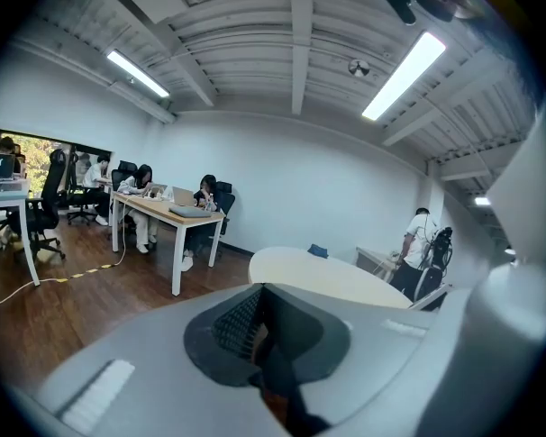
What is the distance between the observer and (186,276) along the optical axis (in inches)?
48.47

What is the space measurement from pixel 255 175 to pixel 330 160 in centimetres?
120.6

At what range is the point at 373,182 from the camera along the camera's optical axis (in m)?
1.95

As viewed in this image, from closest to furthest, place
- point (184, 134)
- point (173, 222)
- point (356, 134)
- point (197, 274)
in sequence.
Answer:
point (173, 222) → point (197, 274) → point (356, 134) → point (184, 134)

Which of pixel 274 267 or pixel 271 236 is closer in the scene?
pixel 274 267

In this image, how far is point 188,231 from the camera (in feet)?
4.70

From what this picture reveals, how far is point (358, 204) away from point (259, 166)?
1.69 metres

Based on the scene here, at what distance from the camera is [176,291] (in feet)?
3.02

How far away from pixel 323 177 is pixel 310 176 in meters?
0.20

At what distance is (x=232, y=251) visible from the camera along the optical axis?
221.5cm

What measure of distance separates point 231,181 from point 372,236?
254.9 cm

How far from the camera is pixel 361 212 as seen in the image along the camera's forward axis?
2016 millimetres

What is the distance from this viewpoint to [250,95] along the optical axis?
185.6 cm

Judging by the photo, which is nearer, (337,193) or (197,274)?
(197,274)

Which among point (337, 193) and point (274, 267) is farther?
point (337, 193)

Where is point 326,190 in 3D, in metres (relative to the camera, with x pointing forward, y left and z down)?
(2.030, -0.835, -0.434)

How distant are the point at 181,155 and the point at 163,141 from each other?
69.8 cm

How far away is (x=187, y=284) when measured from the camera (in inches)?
44.18

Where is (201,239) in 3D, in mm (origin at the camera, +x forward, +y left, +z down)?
(1476, 845, 247)

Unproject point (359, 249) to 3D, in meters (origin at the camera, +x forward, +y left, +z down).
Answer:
(2.024, -1.419, 0.501)

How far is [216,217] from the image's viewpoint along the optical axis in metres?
1.37

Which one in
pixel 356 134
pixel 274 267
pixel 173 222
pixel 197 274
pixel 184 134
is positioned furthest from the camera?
pixel 184 134

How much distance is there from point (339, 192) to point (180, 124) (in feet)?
10.73
